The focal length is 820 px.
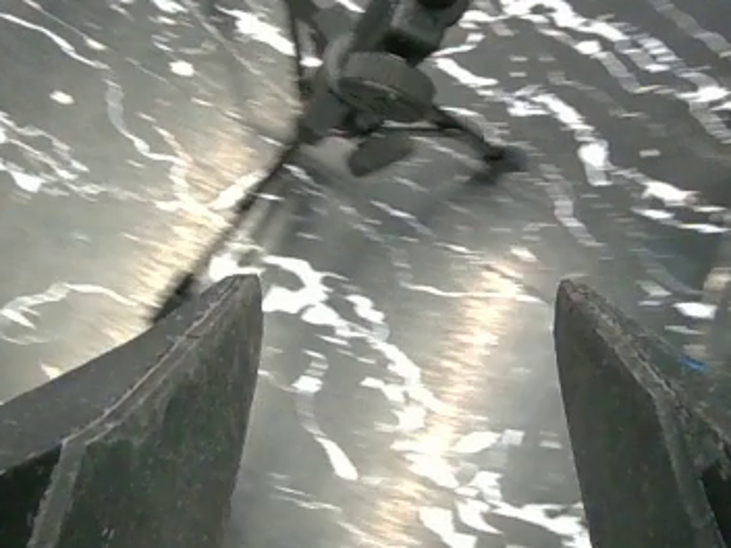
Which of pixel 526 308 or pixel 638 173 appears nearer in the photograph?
pixel 526 308

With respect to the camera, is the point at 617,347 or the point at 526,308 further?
the point at 526,308

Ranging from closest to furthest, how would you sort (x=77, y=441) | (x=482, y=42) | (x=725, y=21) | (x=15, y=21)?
1. (x=77, y=441)
2. (x=15, y=21)
3. (x=482, y=42)
4. (x=725, y=21)

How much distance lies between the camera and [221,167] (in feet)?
1.100

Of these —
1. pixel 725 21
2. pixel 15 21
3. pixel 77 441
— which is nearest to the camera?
pixel 77 441

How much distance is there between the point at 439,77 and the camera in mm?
366

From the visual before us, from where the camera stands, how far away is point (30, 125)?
0.323m

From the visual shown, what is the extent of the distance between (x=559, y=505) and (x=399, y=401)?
78mm

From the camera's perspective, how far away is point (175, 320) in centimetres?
12.2

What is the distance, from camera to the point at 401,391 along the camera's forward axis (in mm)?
331

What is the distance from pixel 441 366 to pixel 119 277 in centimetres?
13.1

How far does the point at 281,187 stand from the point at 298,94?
1.71 inches

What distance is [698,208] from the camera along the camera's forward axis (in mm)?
381

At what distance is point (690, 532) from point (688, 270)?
0.320 meters

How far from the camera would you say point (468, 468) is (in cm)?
33.0

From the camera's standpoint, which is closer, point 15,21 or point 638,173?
point 15,21

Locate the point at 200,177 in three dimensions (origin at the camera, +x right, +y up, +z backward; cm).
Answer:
(-6.7, 4.0, -33.3)

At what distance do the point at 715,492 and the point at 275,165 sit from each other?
11.26 inches

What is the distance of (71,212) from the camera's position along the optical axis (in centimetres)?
31.9

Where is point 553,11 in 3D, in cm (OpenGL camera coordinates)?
(9.3, 13.0, -38.8)

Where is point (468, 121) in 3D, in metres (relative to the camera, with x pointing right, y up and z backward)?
(0.047, 0.069, -0.363)

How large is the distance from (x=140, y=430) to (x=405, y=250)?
0.852 ft

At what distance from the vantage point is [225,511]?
0.129m
